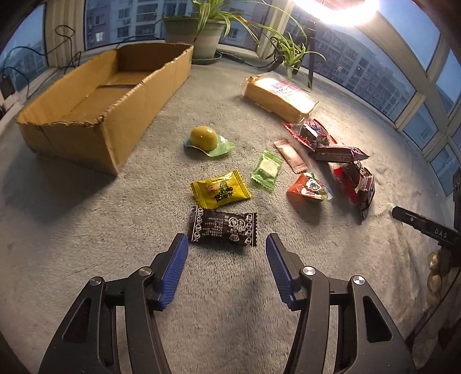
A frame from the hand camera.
> What is the true length of the yellow candy packet seen at column 215, row 192, not its size in pixels?
a) 4.6 cm b) 2.7 cm
a
